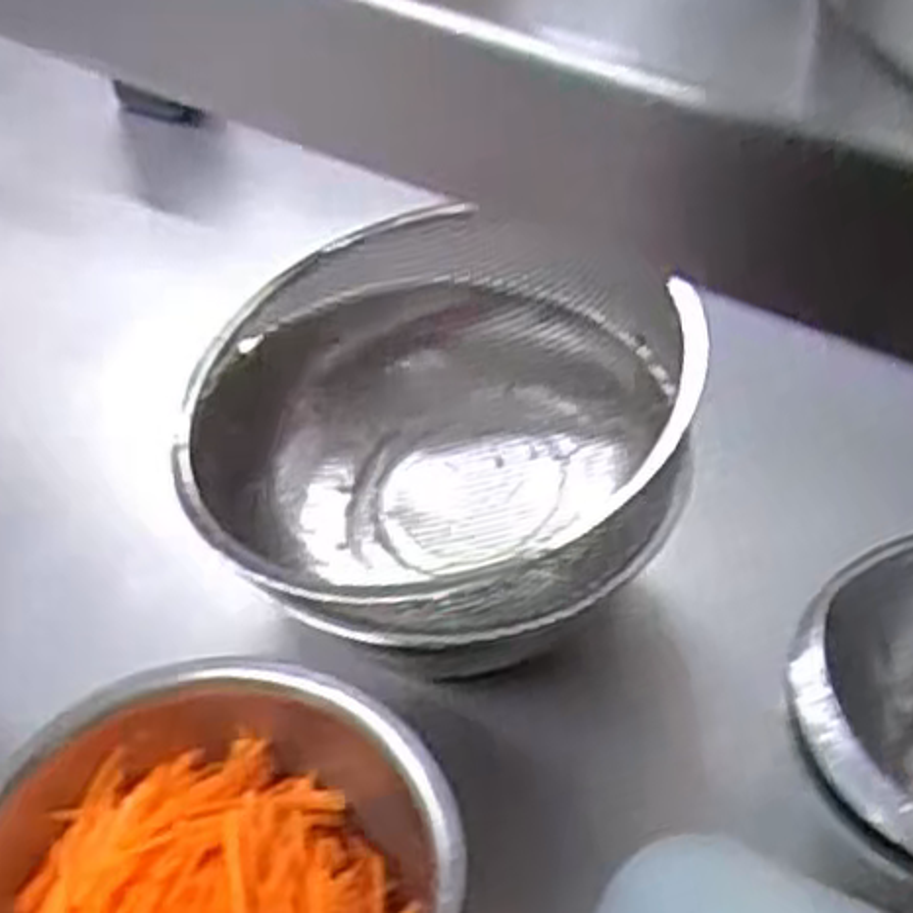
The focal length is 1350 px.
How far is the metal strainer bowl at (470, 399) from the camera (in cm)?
58.5
